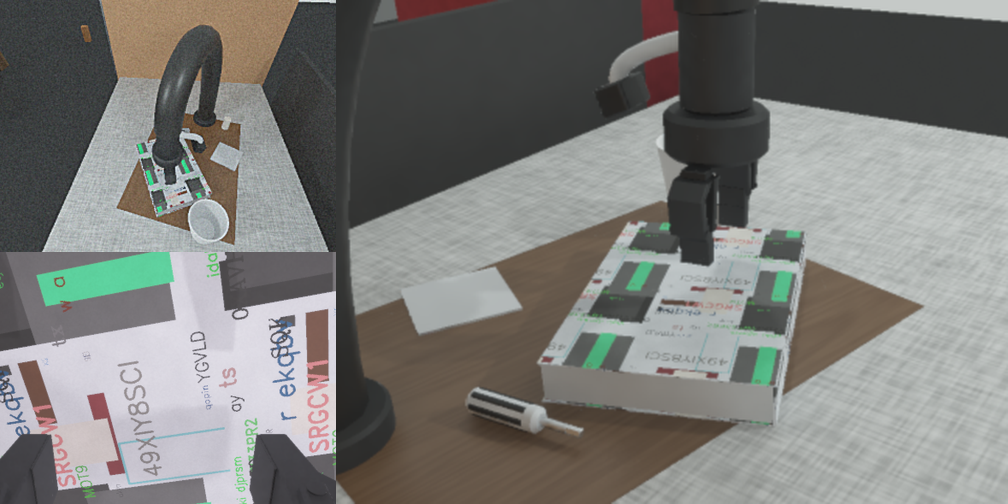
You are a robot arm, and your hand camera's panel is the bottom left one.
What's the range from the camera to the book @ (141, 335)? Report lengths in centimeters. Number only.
13
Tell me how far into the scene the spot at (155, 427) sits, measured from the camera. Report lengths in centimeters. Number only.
15
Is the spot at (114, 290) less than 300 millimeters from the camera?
Yes
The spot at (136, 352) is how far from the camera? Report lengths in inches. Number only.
5
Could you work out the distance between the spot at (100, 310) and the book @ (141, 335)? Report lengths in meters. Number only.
0.02
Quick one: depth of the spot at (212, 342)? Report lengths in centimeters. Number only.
13
